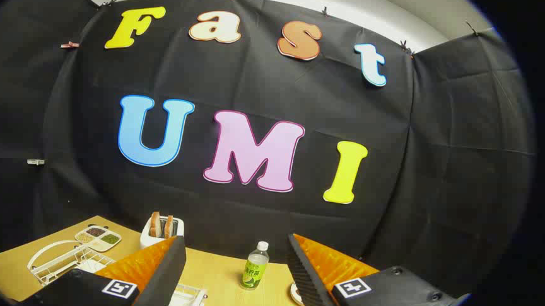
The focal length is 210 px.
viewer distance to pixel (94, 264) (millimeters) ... 341
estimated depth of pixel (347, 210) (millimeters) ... 864
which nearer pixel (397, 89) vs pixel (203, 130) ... pixel (203, 130)
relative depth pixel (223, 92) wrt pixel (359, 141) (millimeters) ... -117
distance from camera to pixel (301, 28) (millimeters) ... 813
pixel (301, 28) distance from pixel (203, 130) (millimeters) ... 726
